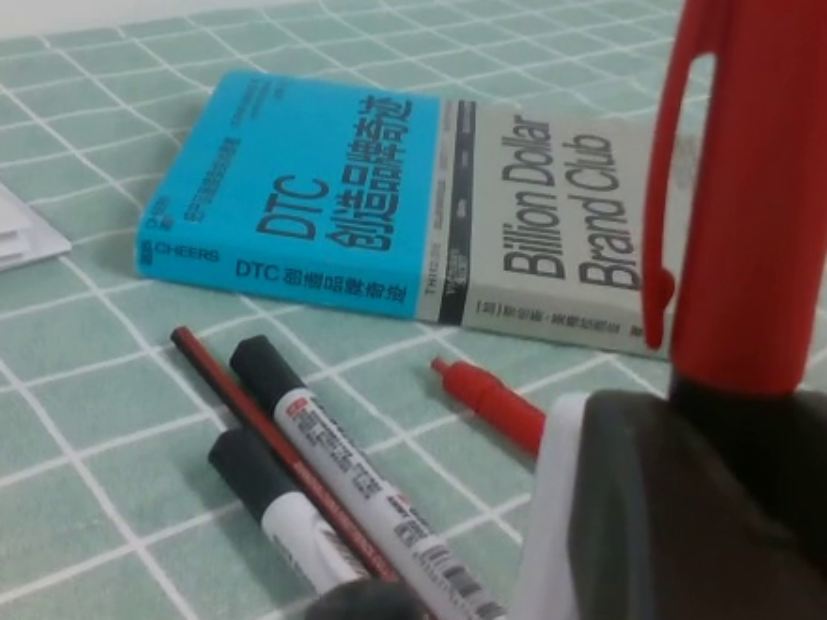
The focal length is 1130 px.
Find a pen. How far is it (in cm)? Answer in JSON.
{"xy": [433, 572], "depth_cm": 29.8}
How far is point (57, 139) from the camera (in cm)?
54.5
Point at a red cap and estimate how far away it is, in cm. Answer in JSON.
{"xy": [784, 21], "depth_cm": 9.8}
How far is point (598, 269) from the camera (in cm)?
42.7
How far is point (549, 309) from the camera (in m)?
0.41
